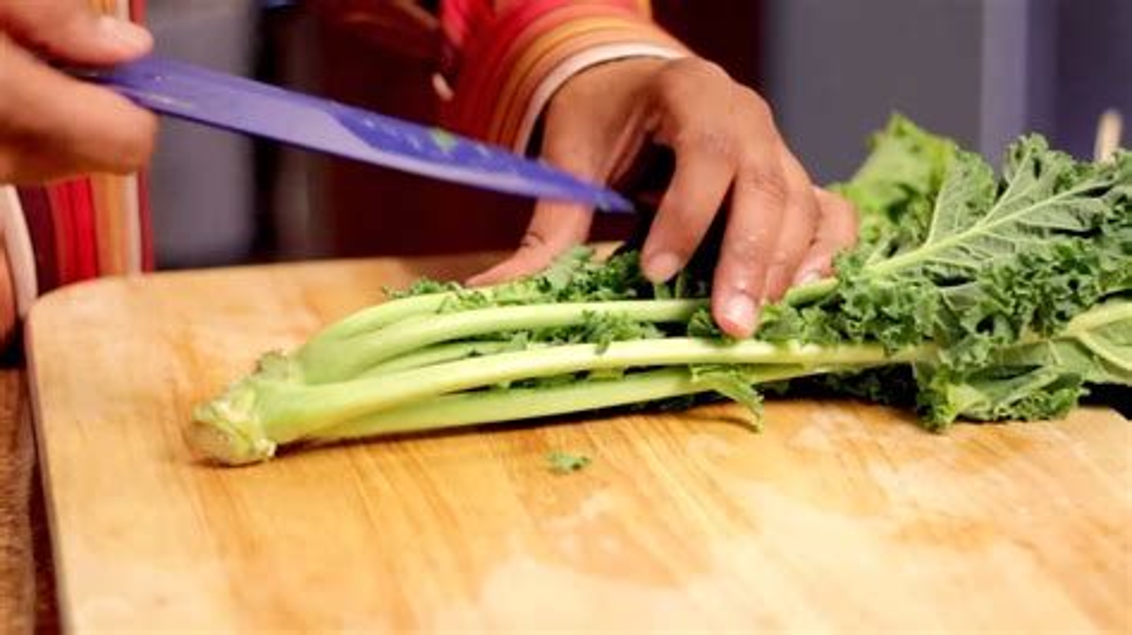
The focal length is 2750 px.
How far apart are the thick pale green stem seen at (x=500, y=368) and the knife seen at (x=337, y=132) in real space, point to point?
0.096 m.
